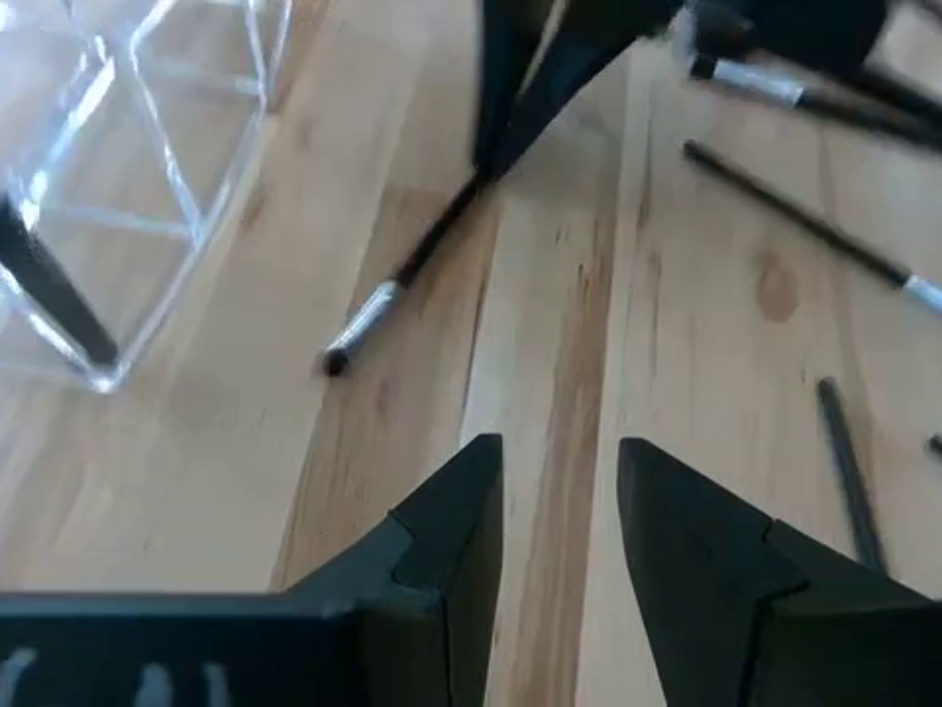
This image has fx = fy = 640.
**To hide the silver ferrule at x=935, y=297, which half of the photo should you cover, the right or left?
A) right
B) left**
A

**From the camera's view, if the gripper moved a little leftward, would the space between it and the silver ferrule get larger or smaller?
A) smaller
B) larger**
B

